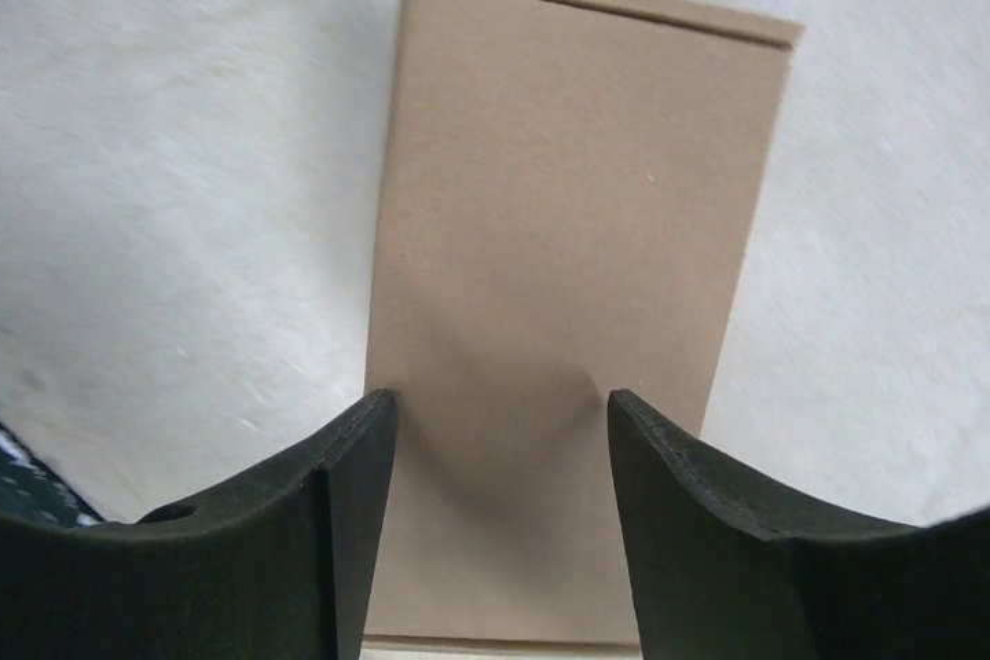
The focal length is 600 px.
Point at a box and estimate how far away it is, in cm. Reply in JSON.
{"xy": [572, 205], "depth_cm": 14.9}
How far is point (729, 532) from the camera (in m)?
0.069
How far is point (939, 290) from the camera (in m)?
0.217
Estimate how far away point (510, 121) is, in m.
0.141
